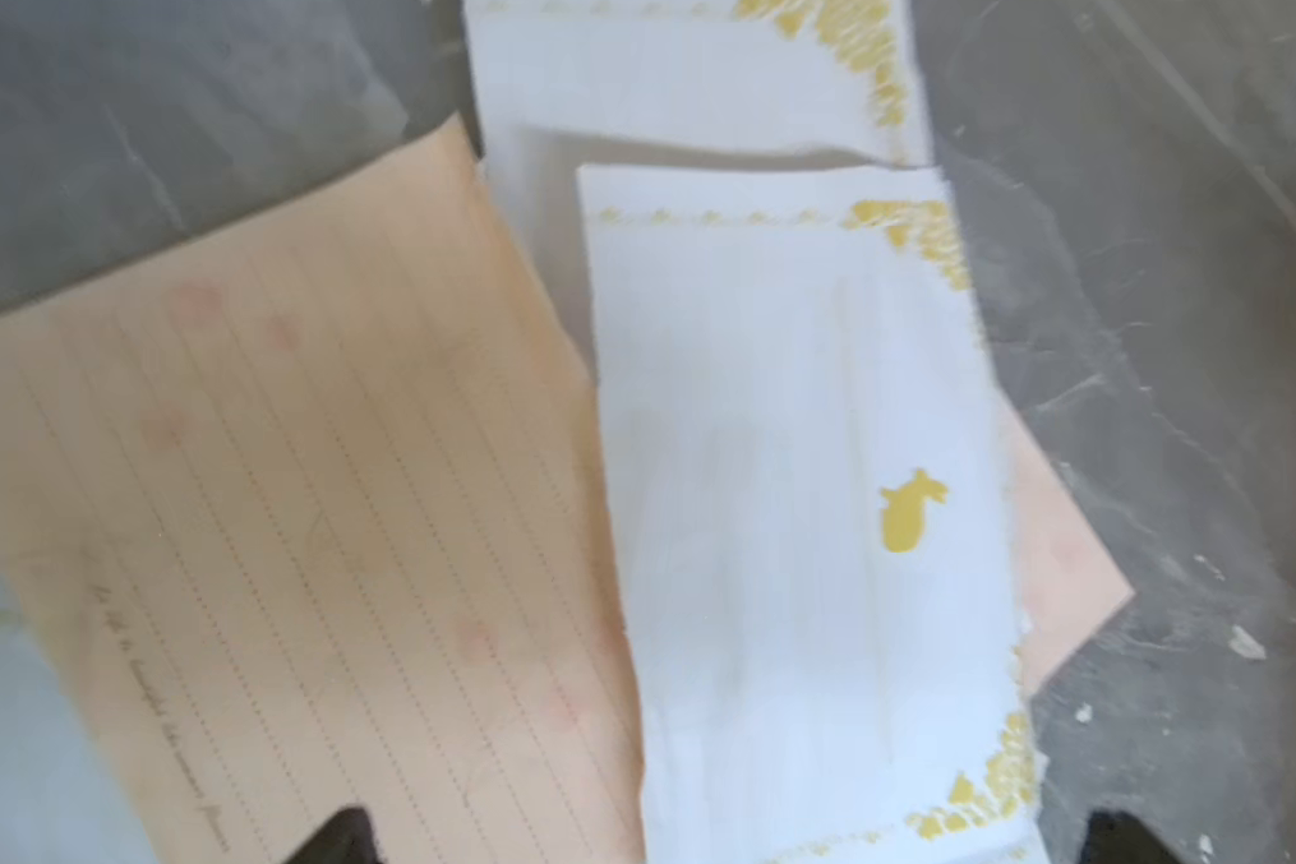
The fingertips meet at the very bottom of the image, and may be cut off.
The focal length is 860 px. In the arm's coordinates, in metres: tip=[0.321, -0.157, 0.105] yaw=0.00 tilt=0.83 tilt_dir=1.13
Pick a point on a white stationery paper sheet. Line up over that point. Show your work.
White stationery paper sheet: at (802, 444)
Going straight down, the gripper lands at: (546, 756)
Offset right in the image ≈ 0.053 m
Offset up in the image ≈ 0.060 m
Image right, in the arm's axes = (cos(yaw), sin(yaw)) = (cos(0.00), sin(0.00)) = (1.000, 0.000)
Image up, in the arm's axes = (-sin(yaw), cos(yaw)) = (0.000, 1.000)
Move = offset right × image right + offset up × image up = 0.053 × (1.000, 0.000) + 0.060 × (0.000, 1.000) = (0.053, 0.060) m
Goal = tip + move = (0.321, -0.157) + (0.053, 0.060) = (0.374, -0.097) m
Length of the move = √(0.053² + 0.060²) = 0.080 m
Already lined up (within 0.02 m)? 0.080 ≥ 0.02, so no
